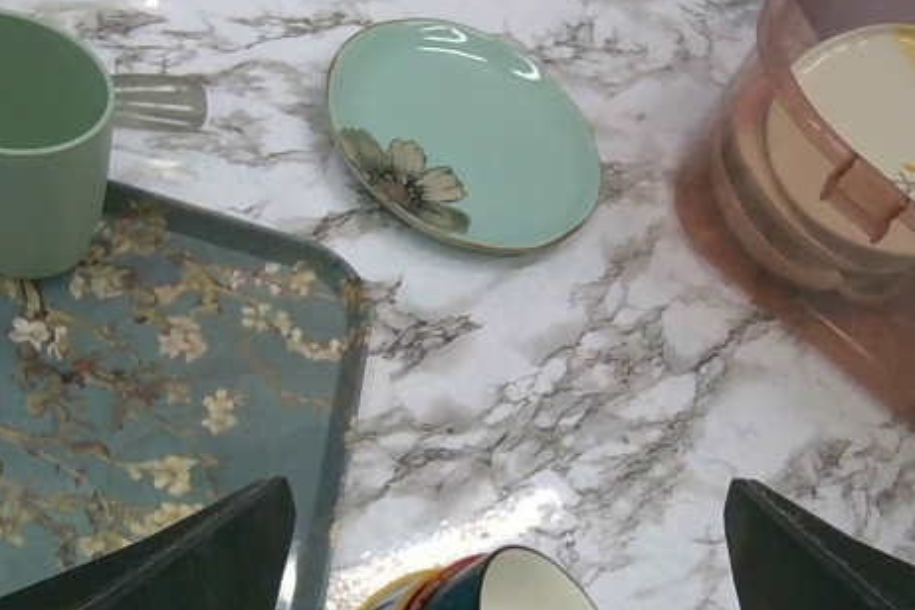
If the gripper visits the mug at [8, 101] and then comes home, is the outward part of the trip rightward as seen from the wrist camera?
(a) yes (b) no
b
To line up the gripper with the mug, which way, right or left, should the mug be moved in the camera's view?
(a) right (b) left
a
